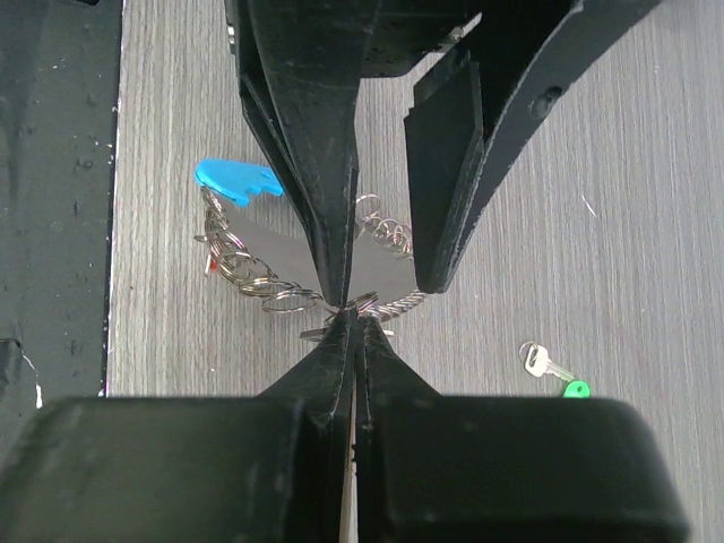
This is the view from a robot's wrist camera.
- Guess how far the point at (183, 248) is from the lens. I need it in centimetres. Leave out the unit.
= 26.9
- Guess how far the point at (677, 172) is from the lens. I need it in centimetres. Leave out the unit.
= 43.6
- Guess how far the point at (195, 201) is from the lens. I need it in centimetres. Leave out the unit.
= 27.3
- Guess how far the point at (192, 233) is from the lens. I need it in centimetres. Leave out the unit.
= 27.1
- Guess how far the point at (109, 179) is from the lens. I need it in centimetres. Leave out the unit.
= 25.7
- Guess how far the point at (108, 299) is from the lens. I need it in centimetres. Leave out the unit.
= 25.2
